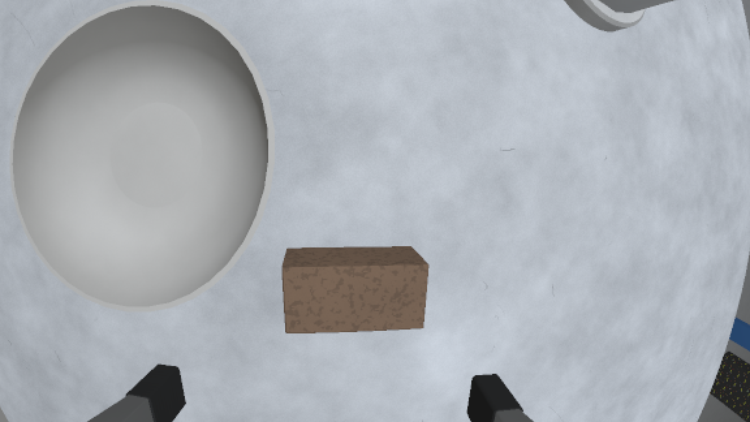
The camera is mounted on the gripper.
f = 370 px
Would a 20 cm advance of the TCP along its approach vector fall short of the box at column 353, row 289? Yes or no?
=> no
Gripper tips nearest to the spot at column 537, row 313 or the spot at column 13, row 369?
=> spot at column 537, row 313
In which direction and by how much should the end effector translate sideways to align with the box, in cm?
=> 1.0 right
